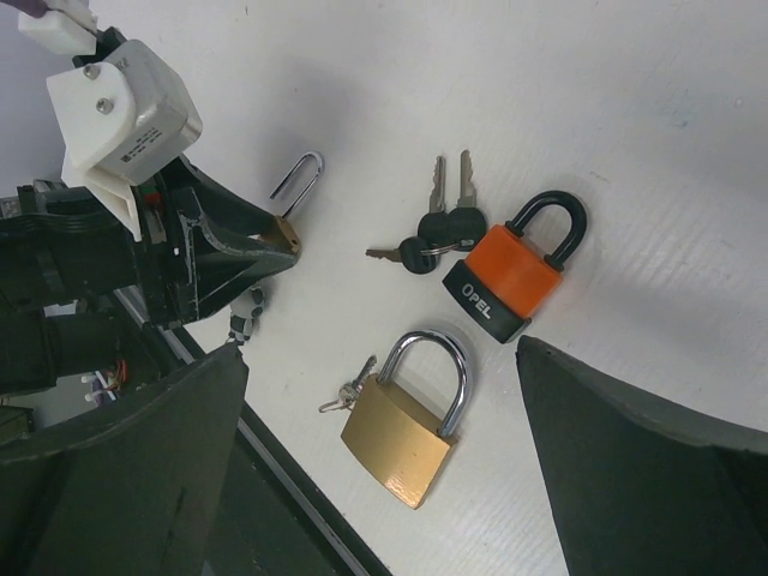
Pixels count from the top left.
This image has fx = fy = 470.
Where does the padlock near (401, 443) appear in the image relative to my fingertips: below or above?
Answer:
below
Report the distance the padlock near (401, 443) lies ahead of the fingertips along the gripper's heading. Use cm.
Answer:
2.4 centimetres
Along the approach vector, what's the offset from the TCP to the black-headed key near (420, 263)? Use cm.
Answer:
9.9 centimetres
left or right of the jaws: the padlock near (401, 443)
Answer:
right
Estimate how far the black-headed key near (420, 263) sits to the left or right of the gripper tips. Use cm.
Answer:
2.1 centimetres to the right
